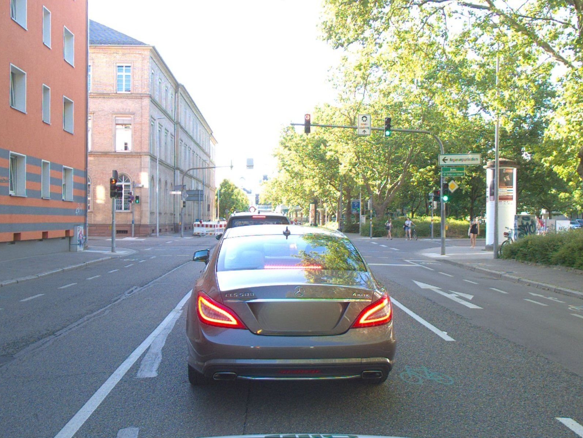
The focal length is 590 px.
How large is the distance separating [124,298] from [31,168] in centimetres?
1131

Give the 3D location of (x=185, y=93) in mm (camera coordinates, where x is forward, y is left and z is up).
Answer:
(58737, 10671, 12004)

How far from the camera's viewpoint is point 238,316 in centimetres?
457

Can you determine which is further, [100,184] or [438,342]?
[100,184]

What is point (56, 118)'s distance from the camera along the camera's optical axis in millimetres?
23054

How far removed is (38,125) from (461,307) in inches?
666

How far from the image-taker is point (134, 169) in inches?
1728

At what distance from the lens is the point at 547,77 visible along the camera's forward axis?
18963 millimetres

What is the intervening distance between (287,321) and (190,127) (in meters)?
62.9

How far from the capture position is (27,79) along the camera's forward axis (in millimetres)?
20256

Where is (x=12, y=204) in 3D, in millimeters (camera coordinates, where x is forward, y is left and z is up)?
(19085, 9134, 459)

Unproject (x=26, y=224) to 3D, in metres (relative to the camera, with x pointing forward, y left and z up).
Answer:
(20.27, 9.20, -0.17)

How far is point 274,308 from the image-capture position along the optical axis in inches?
179

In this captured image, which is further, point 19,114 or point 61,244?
point 61,244

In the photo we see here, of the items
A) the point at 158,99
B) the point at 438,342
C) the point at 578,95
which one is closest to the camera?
the point at 438,342

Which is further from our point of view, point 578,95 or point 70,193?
point 70,193

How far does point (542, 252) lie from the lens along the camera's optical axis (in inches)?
764

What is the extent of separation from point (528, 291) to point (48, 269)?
13.0 m

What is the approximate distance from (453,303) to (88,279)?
914cm

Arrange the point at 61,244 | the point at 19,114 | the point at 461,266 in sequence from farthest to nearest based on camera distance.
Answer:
1. the point at 61,244
2. the point at 461,266
3. the point at 19,114

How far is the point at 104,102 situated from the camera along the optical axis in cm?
4377

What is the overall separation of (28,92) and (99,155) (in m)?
23.9

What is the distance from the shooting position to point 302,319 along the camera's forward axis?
462 cm
